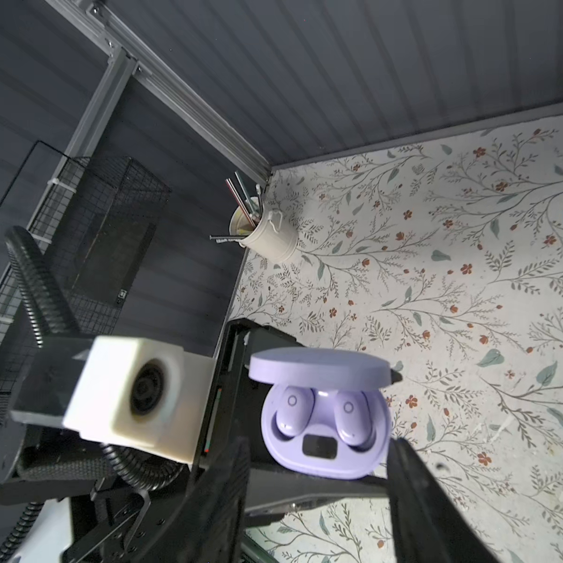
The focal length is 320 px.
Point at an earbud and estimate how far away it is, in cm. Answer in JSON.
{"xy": [351, 403], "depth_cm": 13.0}
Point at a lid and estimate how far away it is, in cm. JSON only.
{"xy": [320, 368], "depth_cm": 11.6}
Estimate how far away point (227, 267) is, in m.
0.799
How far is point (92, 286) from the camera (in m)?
0.493
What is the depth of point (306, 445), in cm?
13.5
